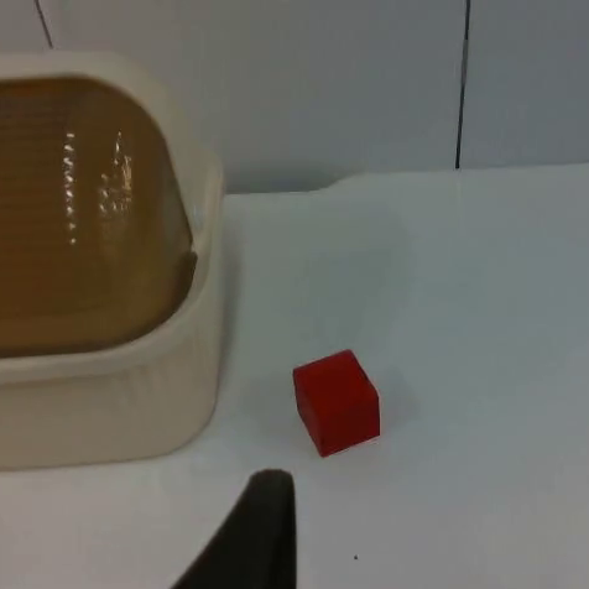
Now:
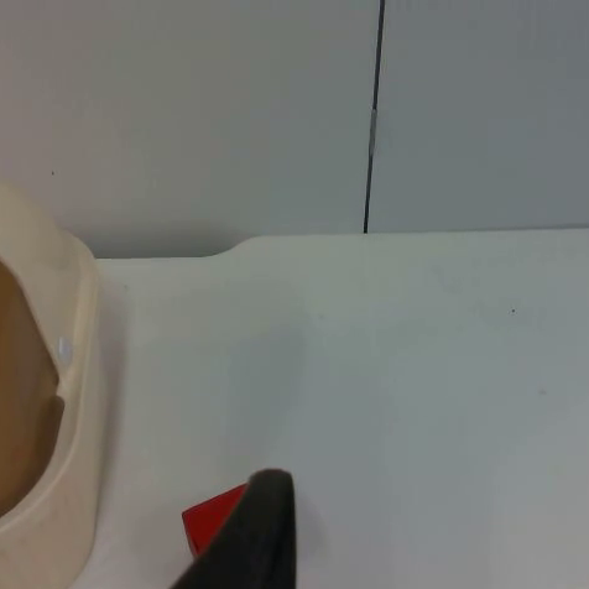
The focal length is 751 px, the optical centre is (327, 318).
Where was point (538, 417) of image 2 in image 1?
out of view
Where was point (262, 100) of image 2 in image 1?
[363, 35]
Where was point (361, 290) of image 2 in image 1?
[454, 214]
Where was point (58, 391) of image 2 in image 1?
[192, 247]
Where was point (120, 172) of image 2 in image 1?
[237, 112]
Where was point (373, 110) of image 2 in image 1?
[464, 41]
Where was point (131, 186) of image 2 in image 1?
[246, 125]
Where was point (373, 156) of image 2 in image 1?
[464, 88]
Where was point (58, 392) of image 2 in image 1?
[192, 248]
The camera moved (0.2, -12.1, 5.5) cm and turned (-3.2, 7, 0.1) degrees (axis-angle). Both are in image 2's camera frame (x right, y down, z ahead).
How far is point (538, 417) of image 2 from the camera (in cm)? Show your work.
Same point in image 1: out of view, so can't triangulate
Depth by eye ≈ 61.2 cm
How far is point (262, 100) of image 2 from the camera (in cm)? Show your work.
Same point in image 1: (363, 35)
Lens distortion: small
With the camera's turn undone = (363, 35) rotated by (3.2, -7, -0.1) degrees = (270, -15)
Shift in y = -15 - 100 = -115 px
Pixels from centre = -15 - 318 = -333 px
Depth = (focal length × move down - pixels from centre × move ahead) / shift = (751 × (-12.1) - (-333) × 5.5) / (-115) = (-9087.1 - (-1831.5)) / (-115) = -7255.6 / (-115) = 63.1 cm
